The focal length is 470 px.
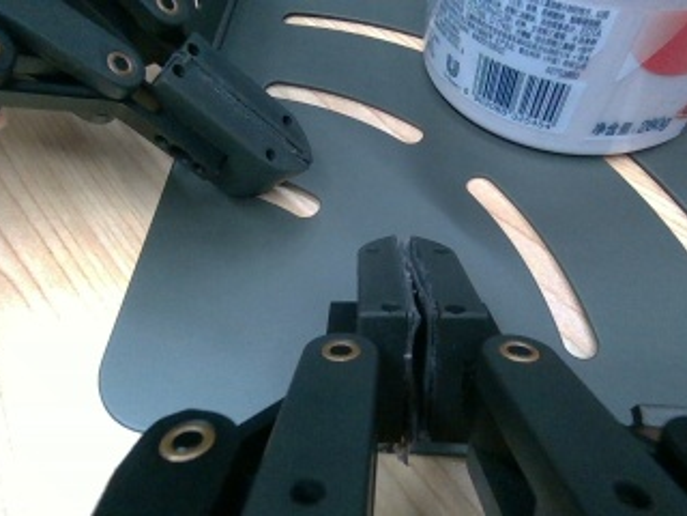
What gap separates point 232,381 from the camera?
0.353ft

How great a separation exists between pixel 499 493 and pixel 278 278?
0.244 ft

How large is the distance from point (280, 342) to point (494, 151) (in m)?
0.083

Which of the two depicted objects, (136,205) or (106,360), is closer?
(106,360)

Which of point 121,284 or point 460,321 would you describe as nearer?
point 460,321

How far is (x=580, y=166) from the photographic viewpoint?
0.433 feet

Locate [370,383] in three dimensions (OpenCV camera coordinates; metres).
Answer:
(0.004, 0.016, 0.061)

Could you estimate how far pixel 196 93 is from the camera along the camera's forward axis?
0.104 metres

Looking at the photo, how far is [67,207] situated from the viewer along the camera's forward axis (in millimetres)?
139

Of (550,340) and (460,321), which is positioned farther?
(550,340)

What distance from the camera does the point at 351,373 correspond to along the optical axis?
2.50 inches

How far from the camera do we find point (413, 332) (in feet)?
0.242

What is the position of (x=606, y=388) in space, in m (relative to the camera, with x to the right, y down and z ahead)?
(0.058, 0.028, 0.100)

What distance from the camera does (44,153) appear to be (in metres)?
0.152

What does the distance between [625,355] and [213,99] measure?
0.362 ft

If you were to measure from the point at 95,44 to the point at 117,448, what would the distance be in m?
0.085

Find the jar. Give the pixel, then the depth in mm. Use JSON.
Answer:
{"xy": [589, 65], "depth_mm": 107}

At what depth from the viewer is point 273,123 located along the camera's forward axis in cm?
11.7
